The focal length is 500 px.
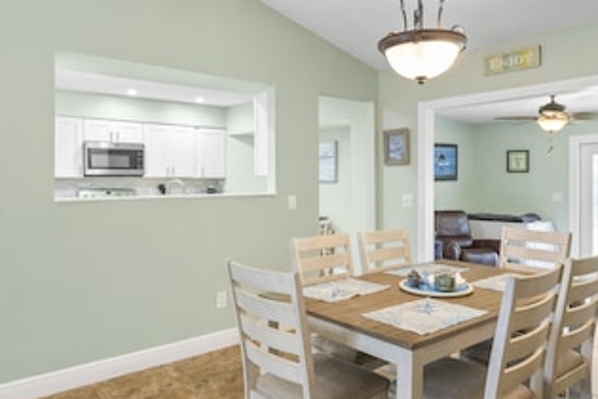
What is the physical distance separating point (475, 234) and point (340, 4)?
13.7ft

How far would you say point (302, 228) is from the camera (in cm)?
416

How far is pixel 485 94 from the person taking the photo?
3.83 m

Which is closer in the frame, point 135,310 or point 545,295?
point 545,295

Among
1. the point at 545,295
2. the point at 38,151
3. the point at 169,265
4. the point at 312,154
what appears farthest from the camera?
the point at 312,154

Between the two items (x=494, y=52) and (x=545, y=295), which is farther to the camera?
(x=494, y=52)

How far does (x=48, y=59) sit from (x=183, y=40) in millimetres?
880

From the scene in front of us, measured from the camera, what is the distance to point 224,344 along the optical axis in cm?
373

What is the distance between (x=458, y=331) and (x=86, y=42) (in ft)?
8.76

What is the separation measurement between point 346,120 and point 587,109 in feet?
9.68

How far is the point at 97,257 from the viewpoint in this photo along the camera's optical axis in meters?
3.14

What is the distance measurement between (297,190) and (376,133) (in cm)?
111

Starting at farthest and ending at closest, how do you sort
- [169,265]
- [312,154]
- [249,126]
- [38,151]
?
[249,126] → [312,154] → [169,265] → [38,151]

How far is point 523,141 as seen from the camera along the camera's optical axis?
6.80m

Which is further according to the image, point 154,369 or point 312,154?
point 312,154

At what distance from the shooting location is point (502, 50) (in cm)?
371

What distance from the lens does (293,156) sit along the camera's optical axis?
403 cm

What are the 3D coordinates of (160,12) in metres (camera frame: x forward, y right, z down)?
(3.33, -0.93, -1.26)

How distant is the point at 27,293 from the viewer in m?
2.89

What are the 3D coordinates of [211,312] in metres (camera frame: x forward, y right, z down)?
(3.67, -0.63, 0.82)

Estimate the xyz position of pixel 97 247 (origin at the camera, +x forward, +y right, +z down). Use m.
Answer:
(3.14, -1.25, 0.30)

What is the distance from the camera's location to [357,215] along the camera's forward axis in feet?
20.0

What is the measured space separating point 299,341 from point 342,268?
1174 mm
